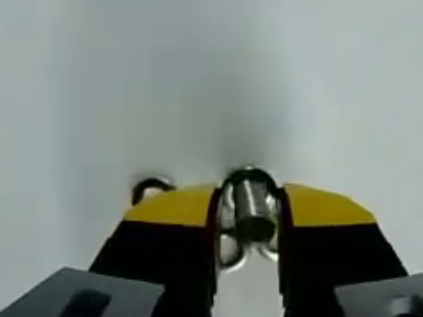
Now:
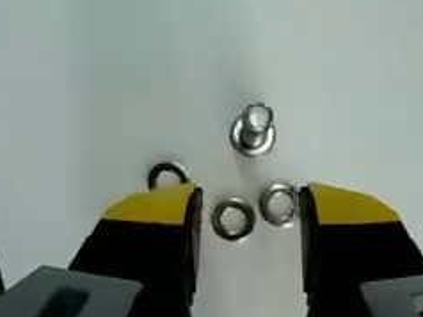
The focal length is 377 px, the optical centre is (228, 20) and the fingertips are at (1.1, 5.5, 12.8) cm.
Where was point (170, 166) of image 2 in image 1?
[155, 181]
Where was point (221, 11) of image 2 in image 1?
[237, 0]
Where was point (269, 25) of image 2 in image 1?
[291, 24]
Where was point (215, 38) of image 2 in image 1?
[227, 31]
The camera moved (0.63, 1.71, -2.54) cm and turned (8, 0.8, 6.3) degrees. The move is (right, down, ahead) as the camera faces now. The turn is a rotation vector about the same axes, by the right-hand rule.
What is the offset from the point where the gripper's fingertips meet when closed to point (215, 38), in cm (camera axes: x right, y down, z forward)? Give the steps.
Same point in image 1: (227, 31)
Lens distortion: small
Without the rotation = (227, 31) rotated by (-8, -0.8, -6.3) degrees = (226, 84)
Disparity in y = 84 - 38 = 46 px
Pixels from centre = 84 - 20 = 64 px
Depth = (focal length * move down - pixels from centre * move ahead) / disparity = (377 * 1.71 - 64 * (-2.54)) / 46 = (644.67 - (-162.56)) / 46 = 807.23 / 46 = 17.5 cm
Right of the camera = (x - centre x) * depth / focal length = (215 - 228) * 17.5 / 377 = -0.6 cm
Down from the camera = (y - centre y) * depth / focal length = (38 - 20) * 17.5 / 377 = 0.8 cm
From the fingertips = (right, down, depth) - fingertips = (-0.6, 0.8, 17.5) - (1.1, 5.5, 12.8) = (-1.7, -4.7, 4.7) cm
Between the fingers? no
